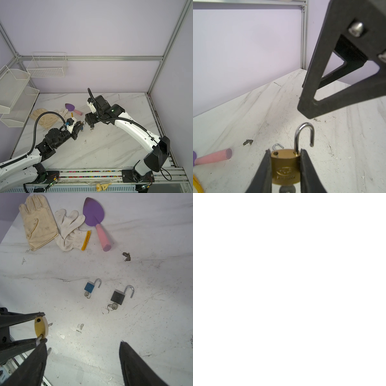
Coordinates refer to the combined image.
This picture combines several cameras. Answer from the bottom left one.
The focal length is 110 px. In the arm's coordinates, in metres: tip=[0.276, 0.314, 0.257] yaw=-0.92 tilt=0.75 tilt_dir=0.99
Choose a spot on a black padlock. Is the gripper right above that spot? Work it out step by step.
Black padlock: pixel (117, 297)
Going straight down, the gripper lands at: (104, 323)
Error right in the image ≈ 0.041 m
Error up in the image ≈ 0.070 m
Image right, in the arm's axes = (cos(yaw), sin(yaw)) = (cos(-0.92), sin(-0.92)) = (0.606, -0.796)
Image up, in the arm's axes = (-sin(yaw), cos(yaw)) = (0.796, 0.606)
Move = error right × image right + error up × image up = 0.041 × (0.606, -0.796) + 0.070 × (0.796, 0.606) = (0.081, 0.010) m
Goal = tip + move = (0.276, 0.314) + (0.081, 0.010) = (0.357, 0.324) m
Distance to move = √(0.081² + 0.010²) = 0.082 m
Lined up (within 0.02 m)? 0.082 ≥ 0.02, so no
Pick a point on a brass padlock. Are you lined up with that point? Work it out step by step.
Brass padlock: pixel (40, 329)
Going straight down, the gripper lands at: (104, 323)
Error right in the image ≈ -0.054 m
Error up in the image ≈ 0.011 m (measured in the arm's xy plane; from this camera angle, the point appears below the landing spot)
Image right, in the arm's axes = (cos(yaw), sin(yaw)) = (cos(-0.92), sin(-0.92)) = (0.606, -0.796)
Image up, in the arm's axes = (-sin(yaw), cos(yaw)) = (0.796, 0.606)
Move = error right × image right + error up × image up = -0.054 × (0.606, -0.796) + 0.011 × (0.796, 0.606) = (-0.024, 0.050) m
Goal = tip + move = (0.276, 0.314) + (-0.024, 0.050) = (0.252, 0.364) m
Distance to move = √((-0.024)² + 0.050²) = 0.055 m
Lined up (within 0.02 m)? 0.055 ≥ 0.02, so no
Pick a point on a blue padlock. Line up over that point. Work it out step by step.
Blue padlock: pixel (89, 287)
Going straight down, the gripper lands at: (104, 323)
Error right in the image ≈ -0.040 m
Error up in the image ≈ 0.102 m
Image right, in the arm's axes = (cos(yaw), sin(yaw)) = (cos(-0.92), sin(-0.92)) = (0.606, -0.796)
Image up, in the arm's axes = (-sin(yaw), cos(yaw)) = (0.796, 0.606)
Move = error right × image right + error up × image up = -0.040 × (0.606, -0.796) + 0.102 × (0.796, 0.606) = (0.057, 0.094) m
Goal = tip + move = (0.276, 0.314) + (0.057, 0.094) = (0.333, 0.408) m
Distance to move = √(0.057² + 0.094²) = 0.110 m
Lined up before moving (within 0.02 m)? 0.110 ≥ 0.02, so no
